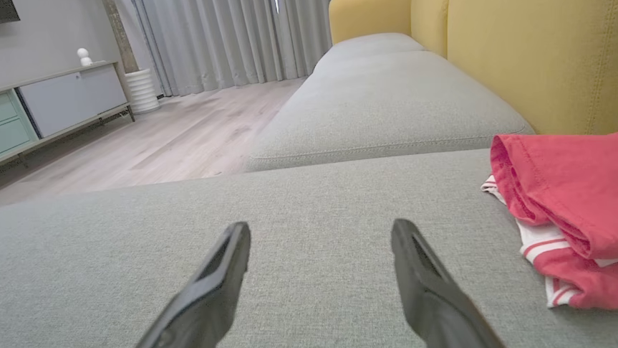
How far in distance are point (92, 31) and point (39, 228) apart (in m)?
3.34

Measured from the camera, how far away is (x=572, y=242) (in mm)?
214

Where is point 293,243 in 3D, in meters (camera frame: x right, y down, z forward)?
(-0.013, 0.058, 0.292)

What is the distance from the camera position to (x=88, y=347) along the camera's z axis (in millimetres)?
230

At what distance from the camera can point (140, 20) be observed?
3716mm

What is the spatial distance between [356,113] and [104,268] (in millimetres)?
534

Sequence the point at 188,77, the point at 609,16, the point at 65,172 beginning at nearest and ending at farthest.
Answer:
the point at 609,16 < the point at 65,172 < the point at 188,77

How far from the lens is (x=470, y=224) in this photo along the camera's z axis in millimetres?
281

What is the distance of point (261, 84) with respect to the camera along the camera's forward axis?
367.4 centimetres

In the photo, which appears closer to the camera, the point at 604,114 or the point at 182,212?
the point at 182,212

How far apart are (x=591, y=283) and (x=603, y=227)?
1.65 inches

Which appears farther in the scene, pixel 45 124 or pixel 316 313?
pixel 45 124

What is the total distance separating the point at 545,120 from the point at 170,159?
5.598 ft

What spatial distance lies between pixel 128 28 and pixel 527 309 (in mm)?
4133

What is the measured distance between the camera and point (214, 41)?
3.70 metres

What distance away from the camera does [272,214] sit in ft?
1.12

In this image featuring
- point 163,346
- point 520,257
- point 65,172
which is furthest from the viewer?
point 65,172

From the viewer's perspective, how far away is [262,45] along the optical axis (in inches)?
143.56

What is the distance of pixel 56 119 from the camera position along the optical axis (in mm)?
2267

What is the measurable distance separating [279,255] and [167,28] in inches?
158.06

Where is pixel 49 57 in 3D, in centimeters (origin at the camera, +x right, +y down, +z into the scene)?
(-191.3, -86.0, 266.1)

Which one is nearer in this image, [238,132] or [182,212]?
[182,212]

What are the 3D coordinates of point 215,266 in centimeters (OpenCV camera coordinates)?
(-2.4, 2.4, 9.0)
